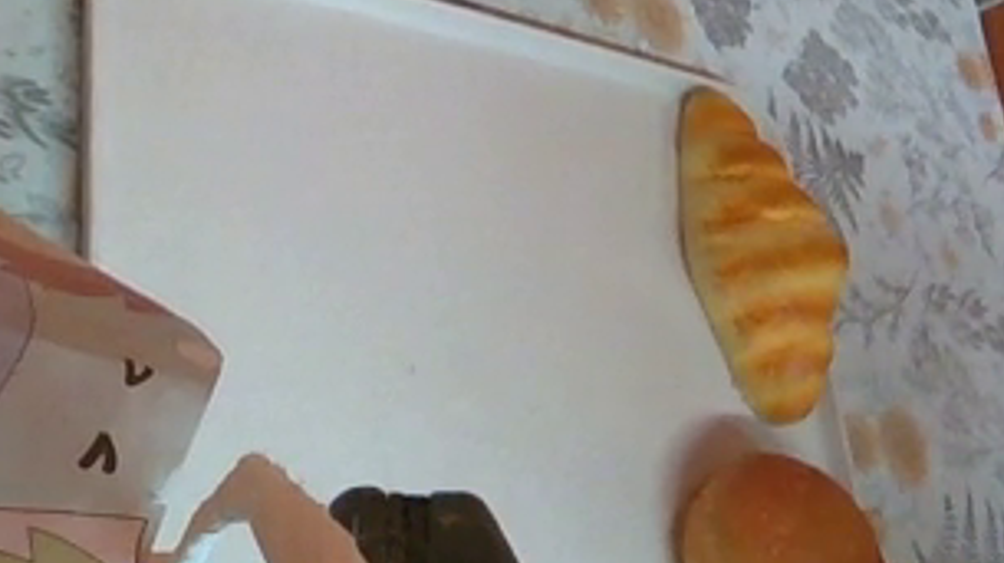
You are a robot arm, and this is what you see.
The answer for where the croissant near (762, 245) is vertically in the image relative to the round bun is up.
In order to be centred horizontally, the croissant would have to be shifted to the left.
